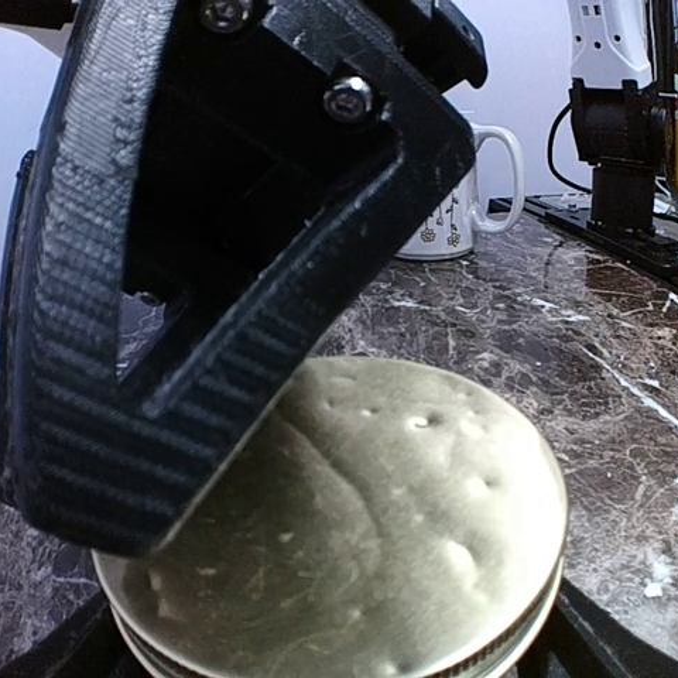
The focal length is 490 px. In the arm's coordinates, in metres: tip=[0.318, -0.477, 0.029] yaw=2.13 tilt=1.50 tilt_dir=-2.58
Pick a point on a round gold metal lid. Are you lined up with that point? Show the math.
Round gold metal lid: pixel (380, 536)
Going straight down, the gripper lands at: (335, 598)
Gap right in the image ≈ 0.010 m
Gap up in the image ≈ -0.009 m, after correcting for the viewing angle (in raw pixels, the point is above the landing spot)
Image right, in the arm's axes = (cos(yaw), sin(yaw)) = (cos(2.13), sin(2.13)) = (-0.531, 0.848)
Image up, in the arm's axes = (-sin(yaw), cos(yaw)) = (-0.848, -0.531)
Move = gap right · image right + gap up · image up = 0.010 · (-0.531, 0.848) + (-0.009) · (-0.848, -0.531) = (0.002, 0.013) m
Target = tip + move = (0.318, -0.477) + (0.002, 0.013) = (0.320, -0.464) m
Length of the move = √(0.002² + 0.013²) = 0.013 m
Lined up (within 0.02 m)? 0.013 < 0.02, so yes
